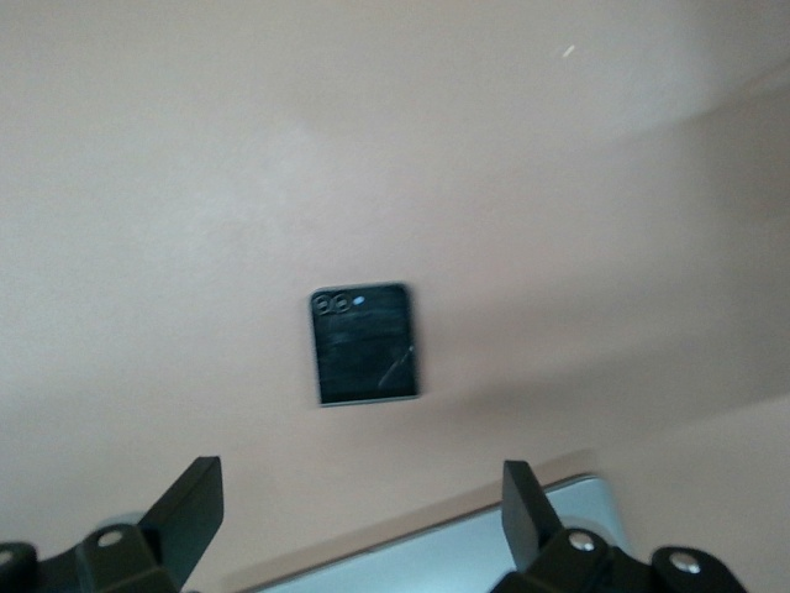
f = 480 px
the black flip phone at column 365, row 358 along-axis offset from the fingertips:
182 millimeters
the black flip phone at column 365, row 358 sideways distance from gripper:
left 11 millimeters
